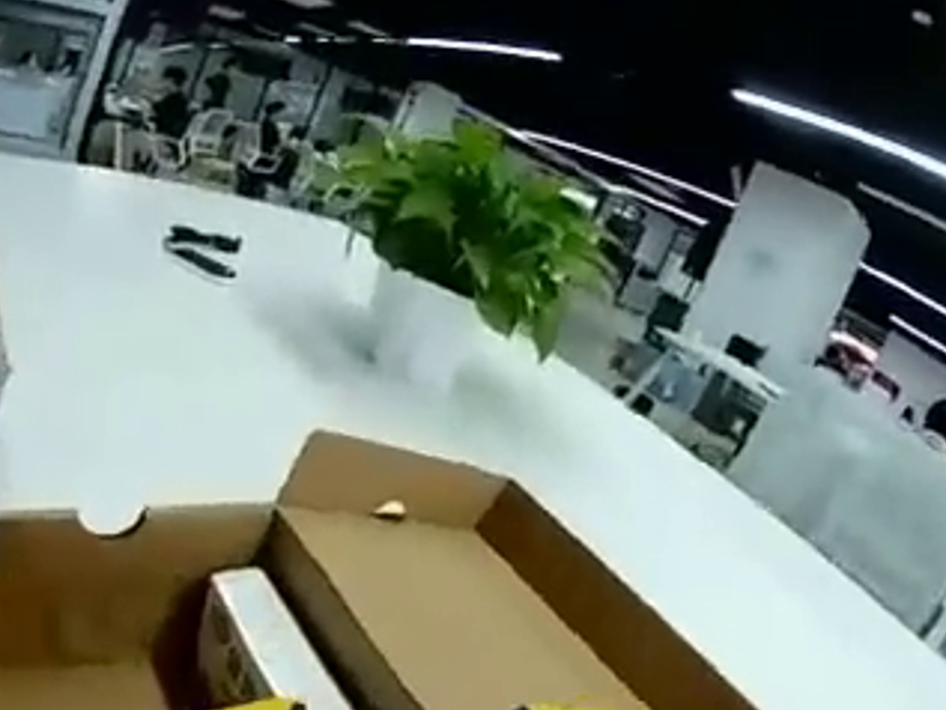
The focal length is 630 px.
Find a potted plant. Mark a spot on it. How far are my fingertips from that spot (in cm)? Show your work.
Where the fingertips would meet: pixel (443, 682), depth ≈ 12.8 cm
Potted plant: pixel (473, 234), depth ≈ 68.8 cm
Ahead = object depth − fingertip depth = 68.8 − 12.8 = 56.0 cm
Right of the fingertips ≈ 8.1 cm
Down from the fingertips ≈ -27.3 cm
Total distance = √(ahead² + right² + down²) = √(56.0² + 8.1² + (-27.3)²) = 62.8 cm
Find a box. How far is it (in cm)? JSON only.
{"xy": [461, 610], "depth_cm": 28.2}
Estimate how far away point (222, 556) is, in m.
0.271
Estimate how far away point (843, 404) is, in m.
0.923
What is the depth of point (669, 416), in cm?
424.0
